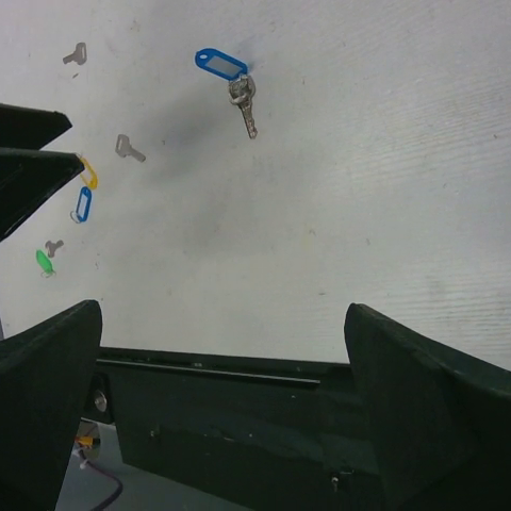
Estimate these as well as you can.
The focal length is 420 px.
- To grab the blue tag @ column 210, row 59, do I steer left or right? Answer in JSON.
- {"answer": "left"}
- The thin silvery key @ column 241, row 89, left of the hand or right of it? Answer in JSON.
- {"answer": "right"}
- How far does the thin silvery key @ column 241, row 89 lie from the point of view of this shot? (in cm) Answer in JSON.
- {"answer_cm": 35.4}
- What's the along-axis gap between the gripper tips and the blue tag @ column 210, row 59? (in cm) Answer in JSON.
- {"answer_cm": 24.6}
